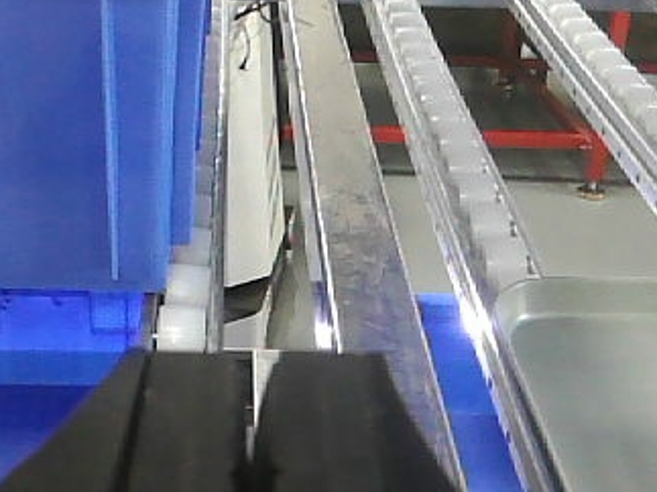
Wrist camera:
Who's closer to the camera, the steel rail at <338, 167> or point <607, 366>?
point <607, 366>
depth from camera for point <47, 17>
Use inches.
roughly 14.6 in
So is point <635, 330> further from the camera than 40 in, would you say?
no
